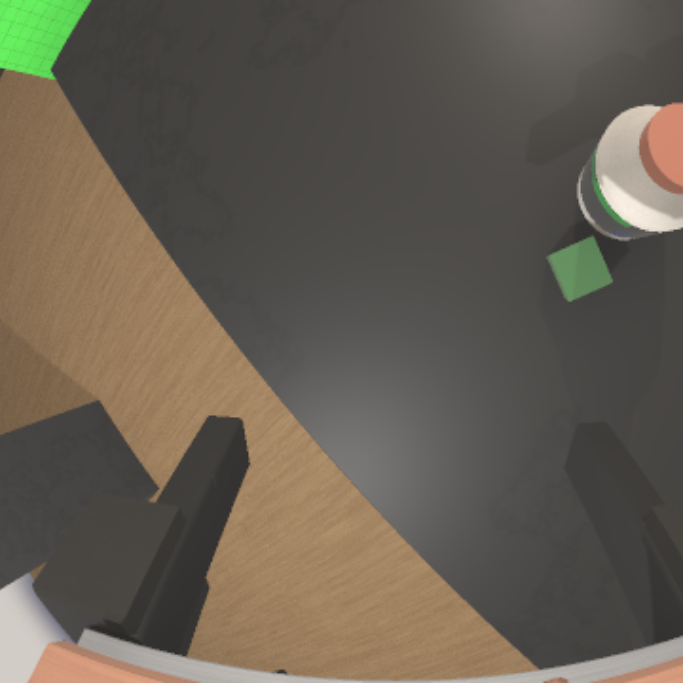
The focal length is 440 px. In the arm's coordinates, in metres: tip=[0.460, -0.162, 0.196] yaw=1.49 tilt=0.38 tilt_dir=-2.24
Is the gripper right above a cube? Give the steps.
Cube: at (579, 268)
Spot straight below the gripper: (474, 351)
Offset right in the picture ≈ 0.057 m
Offset up in the picture ≈ 0.054 m
Picture right, in the arm's axes = (cos(yaw), sin(yaw)) = (cos(1.49), sin(1.49)) = (0.081, 0.997)
Picture up, in the arm's axes = (-sin(yaw), cos(yaw)) = (-0.997, 0.081)
Move = offset right × picture right + offset up × picture up = 0.057 × (0.081, 0.997) + 0.054 × (-0.997, 0.081) = (-0.049, 0.061) m
Target = tip + move = (0.460, -0.162) + (-0.049, 0.061) = (0.411, -0.101) m
Distance to move = √((-0.049)² + 0.061²) = 0.078 m
Lined up (within 0.02 m)? 0.078 ≥ 0.02, so no
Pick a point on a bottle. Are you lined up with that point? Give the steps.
Bottle: at (651, 171)
Spot straight below the gripper: (474, 351)
Offset right in the picture ≈ 0.072 m
Offset up in the picture ≈ 0.089 m
Picture right, in the arm's axes = (cos(yaw), sin(yaw)) = (cos(1.49), sin(1.49)) = (0.081, 0.997)
Picture up, in the arm's axes = (-sin(yaw), cos(yaw)) = (-0.997, 0.081)
Move = offset right × picture right + offset up × picture up = 0.072 × (0.081, 0.997) + 0.089 × (-0.997, 0.081) = (-0.083, 0.079) m
Target = tip + move = (0.460, -0.162) + (-0.083, 0.079) = (0.377, -0.083) m
Distance to move = √((-0.083)² + 0.079²) = 0.115 m
Lined up (within 0.02 m)? 0.115 ≥ 0.02, so no
